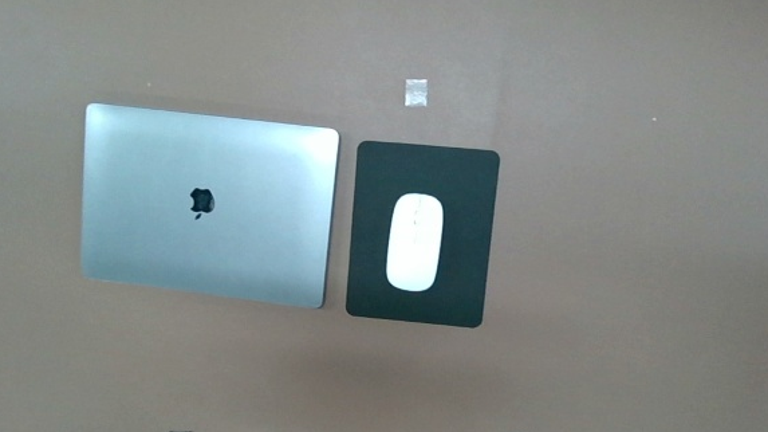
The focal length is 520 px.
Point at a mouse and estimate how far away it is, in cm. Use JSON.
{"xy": [414, 243], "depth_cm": 60.5}
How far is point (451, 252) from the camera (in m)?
0.605
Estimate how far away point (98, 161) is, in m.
0.619
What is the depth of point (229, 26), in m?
0.592
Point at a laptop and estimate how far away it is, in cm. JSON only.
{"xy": [205, 204], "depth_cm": 61.4}
